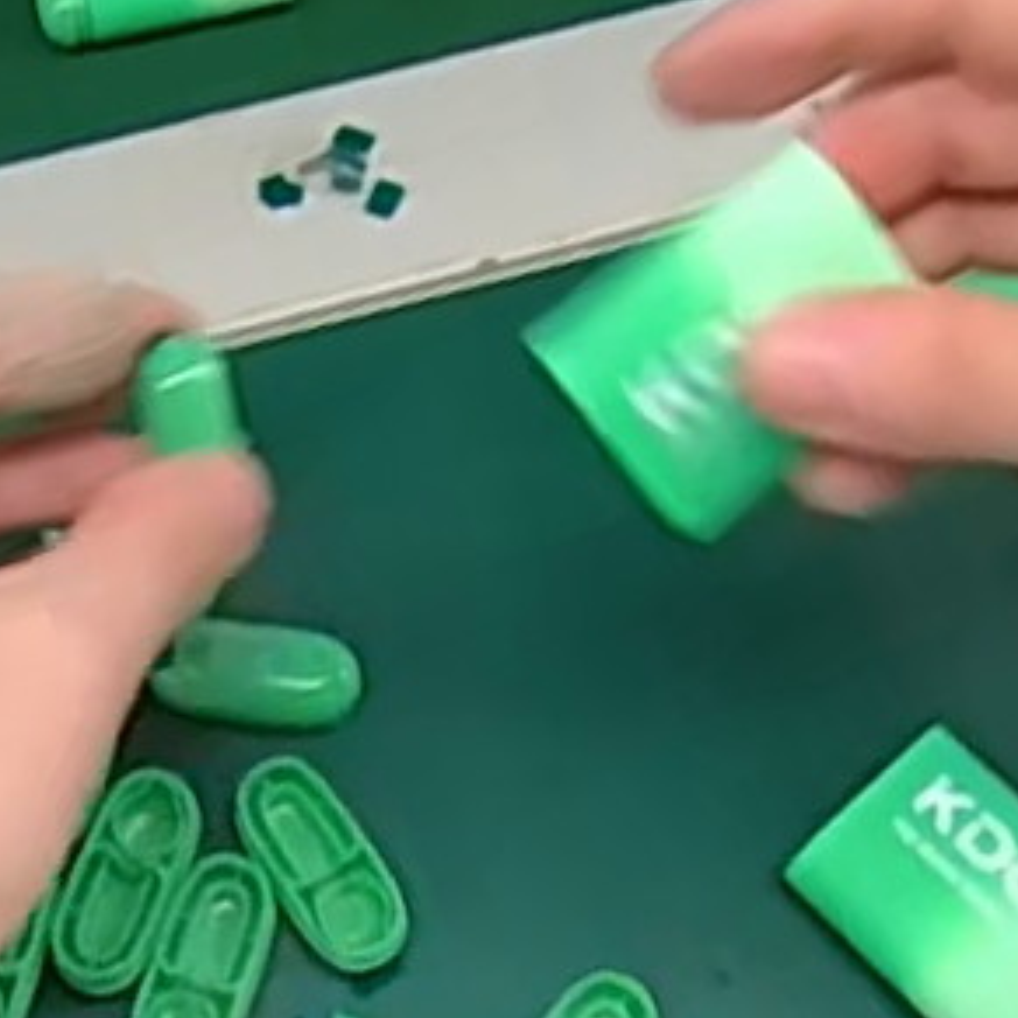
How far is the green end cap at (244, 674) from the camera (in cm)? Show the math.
Endpoints: (157, 665), (364, 690)
Physical size ≈ 3.4 cm
Size in pixels = √((364 − 157)² + (690 − 665)²) = 209 px
Focal length ≈ 2080 px
Distance = focal length × physical size ÷ size in pixels = 2080 × 3.4 ÷ 209 = 33.8 cm
